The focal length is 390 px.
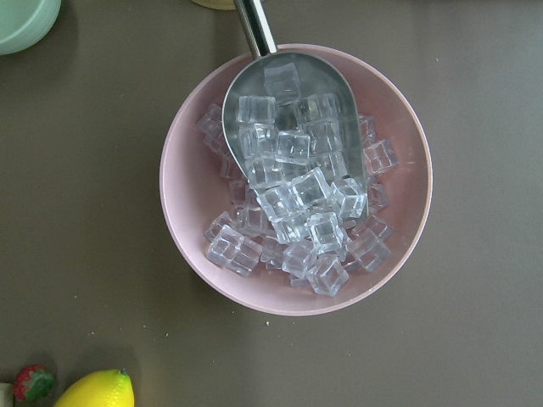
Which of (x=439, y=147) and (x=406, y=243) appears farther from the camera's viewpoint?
(x=439, y=147)

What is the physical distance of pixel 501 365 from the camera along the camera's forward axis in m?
0.373

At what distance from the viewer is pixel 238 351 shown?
378 millimetres

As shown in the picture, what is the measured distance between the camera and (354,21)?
387mm

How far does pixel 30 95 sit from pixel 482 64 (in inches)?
17.64

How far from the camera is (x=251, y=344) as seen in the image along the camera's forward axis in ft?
1.241

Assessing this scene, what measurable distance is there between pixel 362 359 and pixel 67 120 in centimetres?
37.2

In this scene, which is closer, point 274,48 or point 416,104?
point 274,48

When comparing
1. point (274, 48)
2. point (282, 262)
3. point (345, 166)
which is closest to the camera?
point (274, 48)

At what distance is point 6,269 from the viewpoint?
1.270ft

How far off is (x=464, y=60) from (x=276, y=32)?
18.6 centimetres

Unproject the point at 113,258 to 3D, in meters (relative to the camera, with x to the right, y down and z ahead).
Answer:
(-0.156, 0.055, 0.385)

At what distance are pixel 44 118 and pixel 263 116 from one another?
241 millimetres

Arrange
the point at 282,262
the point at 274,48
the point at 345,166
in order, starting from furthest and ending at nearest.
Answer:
1. the point at 282,262
2. the point at 345,166
3. the point at 274,48

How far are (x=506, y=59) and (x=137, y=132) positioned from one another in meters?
0.369

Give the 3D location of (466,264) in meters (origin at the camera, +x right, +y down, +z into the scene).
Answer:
(0.186, 0.059, 0.377)

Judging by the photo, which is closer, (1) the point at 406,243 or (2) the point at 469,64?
(1) the point at 406,243

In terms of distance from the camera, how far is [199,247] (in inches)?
12.29

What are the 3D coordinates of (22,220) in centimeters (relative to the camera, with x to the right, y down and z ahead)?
(-24.8, 1.8, 38.8)

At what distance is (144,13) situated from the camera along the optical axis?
0.393m

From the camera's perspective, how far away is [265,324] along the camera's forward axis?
37.9 cm

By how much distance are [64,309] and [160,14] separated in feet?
1.010

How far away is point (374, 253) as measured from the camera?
30.2 cm
